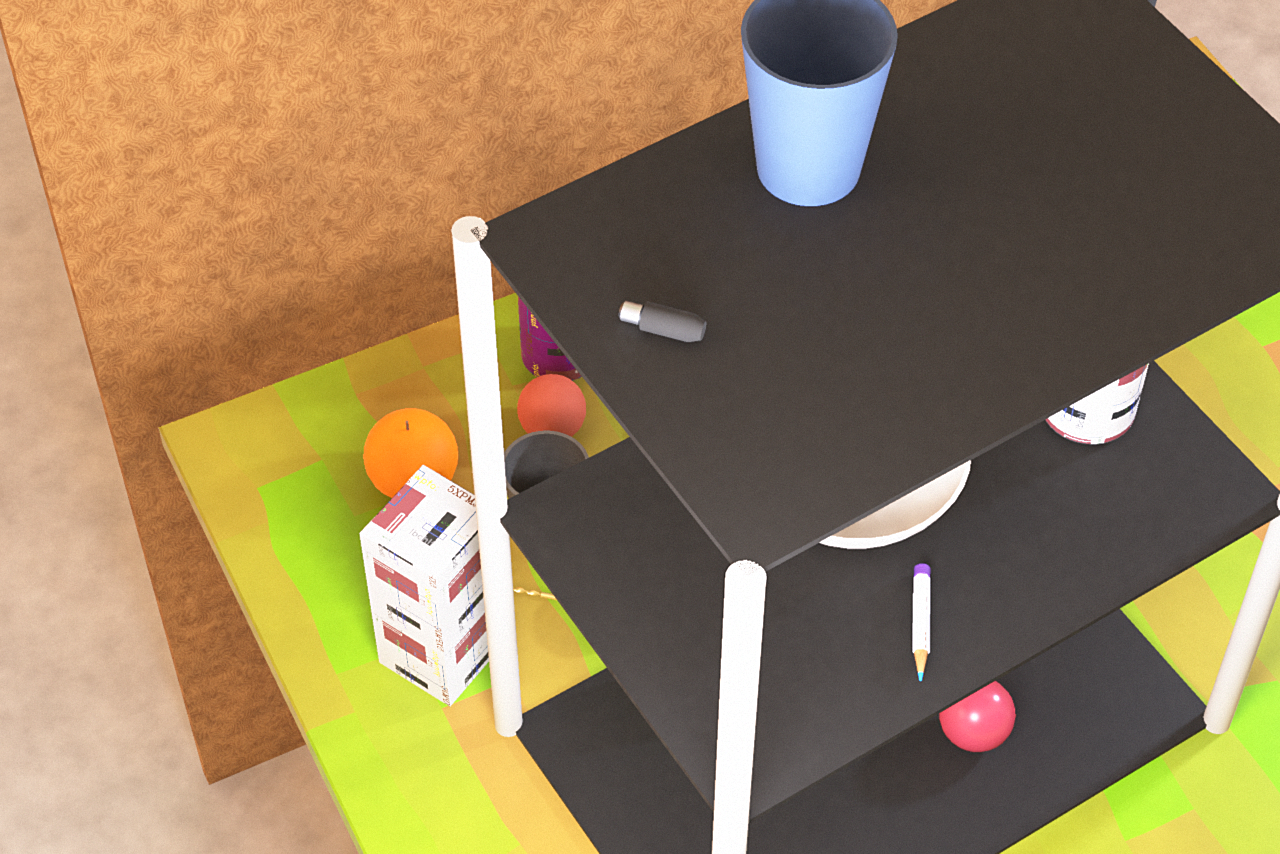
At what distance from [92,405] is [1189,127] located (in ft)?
6.733

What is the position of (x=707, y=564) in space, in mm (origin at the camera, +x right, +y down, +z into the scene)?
(45, 92, 1725)

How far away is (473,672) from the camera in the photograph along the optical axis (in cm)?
200.2

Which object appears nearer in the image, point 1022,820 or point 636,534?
point 636,534

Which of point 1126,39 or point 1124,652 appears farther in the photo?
point 1124,652

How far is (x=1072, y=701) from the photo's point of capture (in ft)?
6.536

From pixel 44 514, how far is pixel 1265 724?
1752mm

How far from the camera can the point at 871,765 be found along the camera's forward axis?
6.426ft

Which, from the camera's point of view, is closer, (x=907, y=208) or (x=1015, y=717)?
(x=907, y=208)

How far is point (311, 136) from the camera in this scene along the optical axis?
7.485 feet

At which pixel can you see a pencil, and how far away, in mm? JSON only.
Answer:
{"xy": [921, 616], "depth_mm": 1689}

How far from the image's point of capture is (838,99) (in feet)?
4.751

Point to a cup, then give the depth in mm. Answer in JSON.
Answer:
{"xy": [810, 119], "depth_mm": 1463}

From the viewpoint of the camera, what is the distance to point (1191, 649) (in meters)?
2.026

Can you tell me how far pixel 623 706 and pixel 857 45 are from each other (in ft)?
2.177

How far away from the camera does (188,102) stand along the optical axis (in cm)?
218.2

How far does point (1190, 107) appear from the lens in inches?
62.37

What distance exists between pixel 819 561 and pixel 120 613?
1.613 meters

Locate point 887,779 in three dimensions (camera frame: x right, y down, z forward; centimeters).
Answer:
(18.6, 26.6, 195.1)
